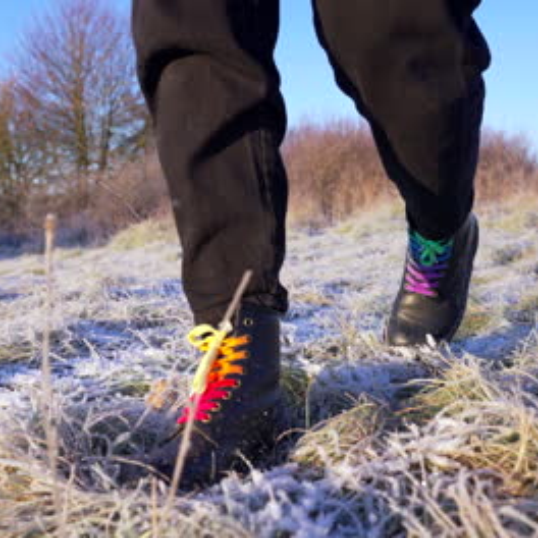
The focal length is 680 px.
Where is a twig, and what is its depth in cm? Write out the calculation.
Location: (47, 345)
Opposite edges: (47, 214), (49, 471)
Apparent span = √((49 − 47)² + (471 − 214)²) = 257 px
Physical span ≈ 26.4 cm
Depth = focal length × physical span / apparent span = 680 × 26.4 / 257 = 69.9 cm
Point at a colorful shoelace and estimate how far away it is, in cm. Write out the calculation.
Location: (214, 369)
Opposite edges: (198, 420), (227, 327)
Apparent span = √((227 − 198)² + (420 − 327)²) = 97 px
Physical span ≈ 12.1 cm
Depth = focal length × physical span / apparent span = 680 × 12.1 / 97 = 84.8 cm
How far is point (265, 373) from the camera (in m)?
0.850
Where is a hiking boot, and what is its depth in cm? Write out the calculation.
Location: (227, 404)
Opposite edges: (182, 488), (274, 312)
Apparent span = √((274 − 182)² + (488 − 312)²) = 199 px
Physical span ≈ 24.4 cm
Depth = focal length × physical span / apparent span = 680 × 24.4 / 199 = 83.4 cm
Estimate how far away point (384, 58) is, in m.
0.842
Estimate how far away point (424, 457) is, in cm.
77.8
